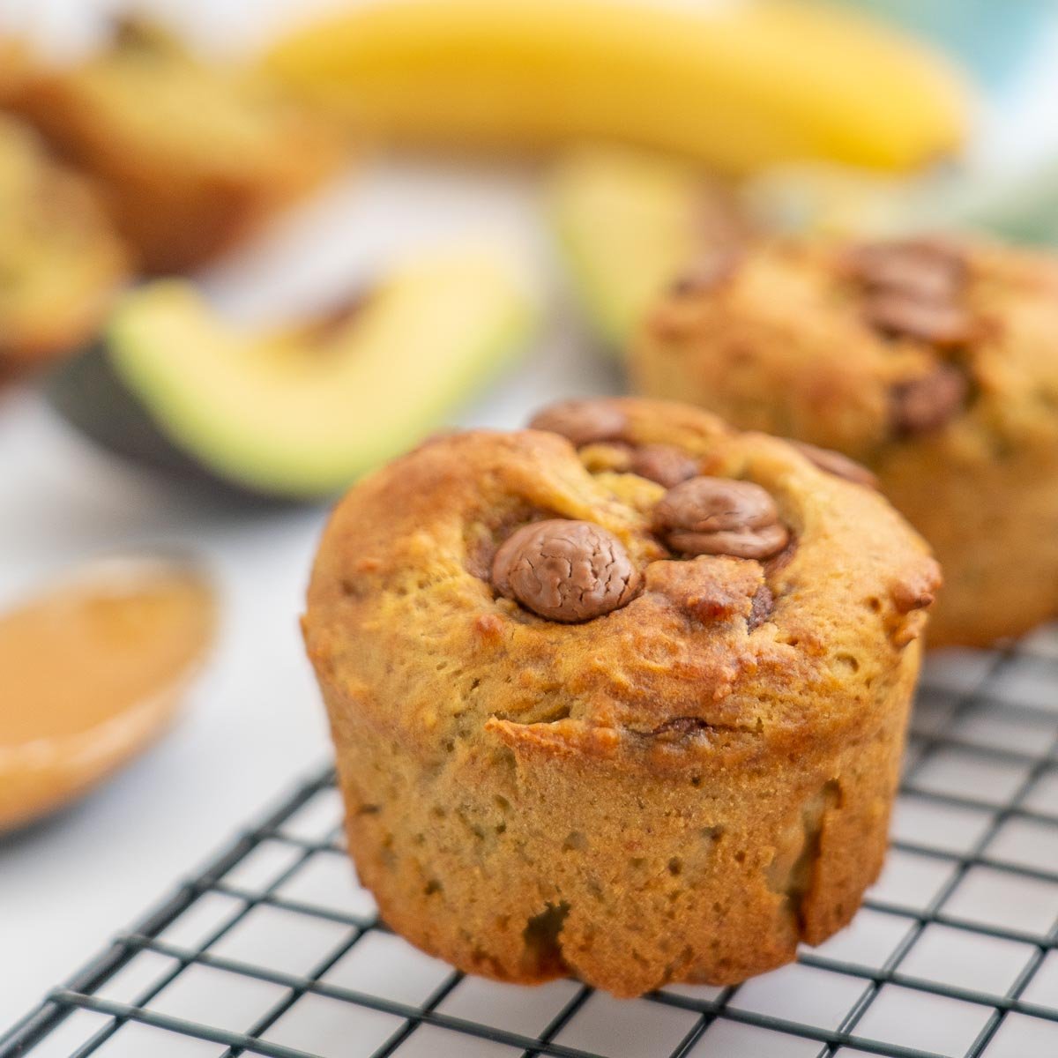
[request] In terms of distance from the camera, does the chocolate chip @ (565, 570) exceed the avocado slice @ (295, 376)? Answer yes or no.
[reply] no
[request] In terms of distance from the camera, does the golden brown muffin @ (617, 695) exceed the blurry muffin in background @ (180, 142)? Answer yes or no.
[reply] no
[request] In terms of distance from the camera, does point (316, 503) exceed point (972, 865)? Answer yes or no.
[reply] yes
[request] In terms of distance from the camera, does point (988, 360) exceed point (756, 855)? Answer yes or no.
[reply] yes
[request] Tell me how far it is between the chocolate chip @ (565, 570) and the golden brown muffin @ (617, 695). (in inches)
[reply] 0.6
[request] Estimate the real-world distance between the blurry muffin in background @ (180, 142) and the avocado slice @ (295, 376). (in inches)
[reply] 2.4
